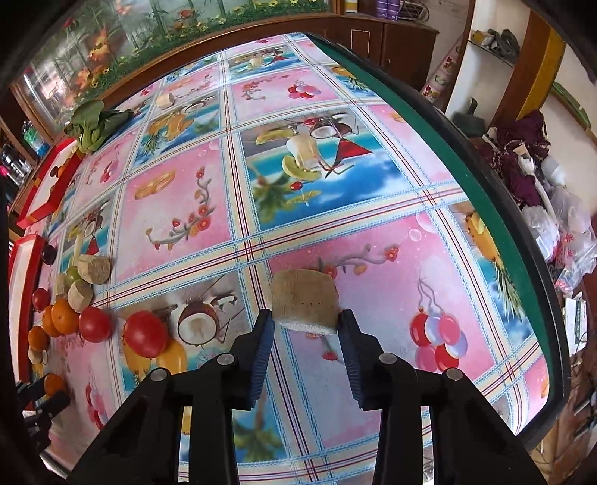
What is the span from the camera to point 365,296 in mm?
137

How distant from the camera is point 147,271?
6.13 inches

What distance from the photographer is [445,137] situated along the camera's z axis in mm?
188

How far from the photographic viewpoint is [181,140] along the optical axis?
0.715 ft

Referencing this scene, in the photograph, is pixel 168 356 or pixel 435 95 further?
pixel 435 95

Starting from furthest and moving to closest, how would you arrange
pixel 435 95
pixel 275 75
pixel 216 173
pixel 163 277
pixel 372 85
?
1. pixel 435 95
2. pixel 275 75
3. pixel 372 85
4. pixel 216 173
5. pixel 163 277

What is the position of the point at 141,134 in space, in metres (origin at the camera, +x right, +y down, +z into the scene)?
(-0.246, -0.184, 0.244)

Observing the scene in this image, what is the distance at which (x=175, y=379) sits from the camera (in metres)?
0.066

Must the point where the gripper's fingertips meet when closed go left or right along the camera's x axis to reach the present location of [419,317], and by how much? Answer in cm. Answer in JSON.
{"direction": "right", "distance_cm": 7.1}

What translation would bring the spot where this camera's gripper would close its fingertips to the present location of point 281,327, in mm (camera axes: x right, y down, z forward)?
(-15, 6, 4)

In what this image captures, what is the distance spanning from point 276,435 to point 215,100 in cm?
37.4

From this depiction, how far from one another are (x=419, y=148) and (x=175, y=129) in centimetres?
29.1

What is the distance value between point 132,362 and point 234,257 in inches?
4.75

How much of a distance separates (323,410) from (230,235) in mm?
132

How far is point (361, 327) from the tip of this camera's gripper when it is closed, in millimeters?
33

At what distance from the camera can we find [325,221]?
0.523 feet

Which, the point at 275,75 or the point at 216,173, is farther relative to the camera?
the point at 275,75

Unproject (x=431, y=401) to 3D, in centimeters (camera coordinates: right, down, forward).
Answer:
(4.5, 5.2, 6.1)

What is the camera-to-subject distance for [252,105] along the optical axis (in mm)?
232

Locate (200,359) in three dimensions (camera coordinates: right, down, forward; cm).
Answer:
(-6.8, 6.7, 12.8)

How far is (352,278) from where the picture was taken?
0.142 meters

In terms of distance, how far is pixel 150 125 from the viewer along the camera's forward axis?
0.253 meters

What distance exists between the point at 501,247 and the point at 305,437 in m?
0.201

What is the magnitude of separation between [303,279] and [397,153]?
0.151m

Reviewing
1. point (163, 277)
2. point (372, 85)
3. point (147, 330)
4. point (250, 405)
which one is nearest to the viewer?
point (250, 405)

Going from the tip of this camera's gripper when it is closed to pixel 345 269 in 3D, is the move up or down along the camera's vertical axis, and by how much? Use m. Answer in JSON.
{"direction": "up", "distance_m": 0.028}
